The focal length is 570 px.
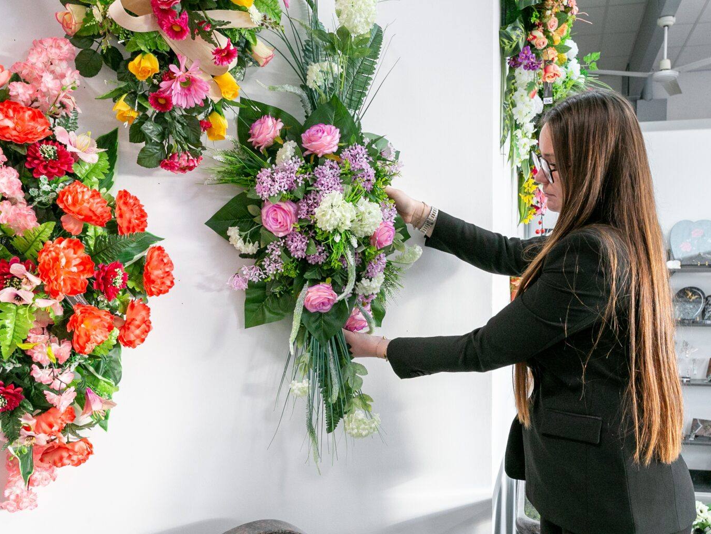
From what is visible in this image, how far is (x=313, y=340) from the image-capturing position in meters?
1.41

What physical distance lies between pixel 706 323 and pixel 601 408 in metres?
4.12

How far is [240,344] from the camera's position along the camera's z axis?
150 cm

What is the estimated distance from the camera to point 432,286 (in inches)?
62.5

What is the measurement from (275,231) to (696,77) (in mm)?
7581

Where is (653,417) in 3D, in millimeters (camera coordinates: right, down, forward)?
(667, 337, 1265)

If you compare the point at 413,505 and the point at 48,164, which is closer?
the point at 48,164

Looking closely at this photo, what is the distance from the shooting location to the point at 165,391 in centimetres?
145

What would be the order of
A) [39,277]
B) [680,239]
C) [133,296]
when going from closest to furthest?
[39,277], [133,296], [680,239]

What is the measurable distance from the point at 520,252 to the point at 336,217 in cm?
63

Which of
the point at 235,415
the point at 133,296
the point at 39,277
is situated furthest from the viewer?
the point at 235,415

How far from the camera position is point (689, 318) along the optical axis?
472cm

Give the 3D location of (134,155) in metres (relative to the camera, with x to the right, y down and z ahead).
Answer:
(-0.53, -0.27, 1.36)

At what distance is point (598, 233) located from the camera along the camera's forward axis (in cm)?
123

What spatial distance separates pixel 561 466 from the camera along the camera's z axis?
1339 mm

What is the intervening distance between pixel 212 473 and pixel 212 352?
33cm

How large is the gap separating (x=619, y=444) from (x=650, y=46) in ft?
18.3

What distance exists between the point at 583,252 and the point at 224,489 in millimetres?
1094

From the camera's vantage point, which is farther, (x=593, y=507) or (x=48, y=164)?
(x=593, y=507)

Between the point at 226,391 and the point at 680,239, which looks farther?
the point at 680,239

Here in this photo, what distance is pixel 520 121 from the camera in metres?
1.92

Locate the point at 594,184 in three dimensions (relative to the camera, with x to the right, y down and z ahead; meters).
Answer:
(0.55, -0.19, 1.30)

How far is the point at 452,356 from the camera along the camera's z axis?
1.33 meters
